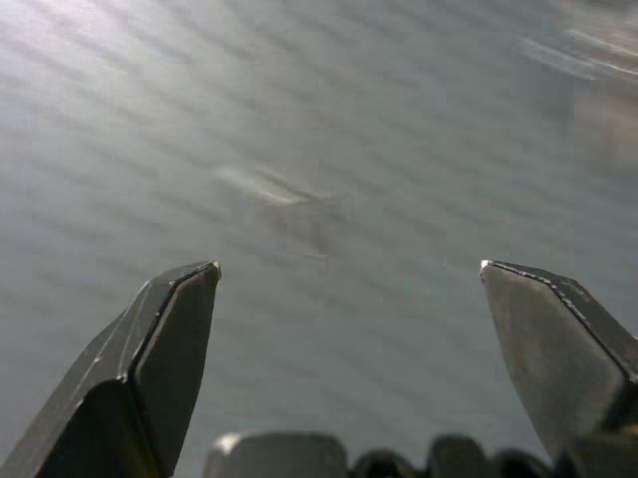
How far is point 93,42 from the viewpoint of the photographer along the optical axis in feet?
0.671

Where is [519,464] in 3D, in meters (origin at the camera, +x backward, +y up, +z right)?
(-0.065, -0.037, 0.033)

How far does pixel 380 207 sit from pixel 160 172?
0.117 m

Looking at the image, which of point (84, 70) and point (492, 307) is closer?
point (492, 307)

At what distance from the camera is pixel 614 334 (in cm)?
6.8

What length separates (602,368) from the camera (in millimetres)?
64

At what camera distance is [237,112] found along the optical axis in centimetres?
20.9

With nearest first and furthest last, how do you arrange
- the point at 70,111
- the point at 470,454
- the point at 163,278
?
the point at 470,454
the point at 163,278
the point at 70,111

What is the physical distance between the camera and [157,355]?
67 mm

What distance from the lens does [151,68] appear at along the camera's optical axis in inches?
8.16

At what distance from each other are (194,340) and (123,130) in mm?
161

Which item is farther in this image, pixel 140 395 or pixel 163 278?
pixel 163 278

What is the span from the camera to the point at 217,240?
20.2 centimetres

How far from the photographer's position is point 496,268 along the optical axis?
97mm

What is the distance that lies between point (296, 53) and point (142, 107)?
3.46 inches

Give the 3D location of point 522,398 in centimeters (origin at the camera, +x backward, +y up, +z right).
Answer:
(-8.8, -3.6, 4.6)

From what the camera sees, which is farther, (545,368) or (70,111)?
(70,111)

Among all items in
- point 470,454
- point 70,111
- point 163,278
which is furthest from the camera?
point 70,111

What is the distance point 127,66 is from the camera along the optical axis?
0.676 feet

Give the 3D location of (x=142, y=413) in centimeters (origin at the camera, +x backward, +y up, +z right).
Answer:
(-6.4, -2.8, -2.9)

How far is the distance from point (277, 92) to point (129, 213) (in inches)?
3.97
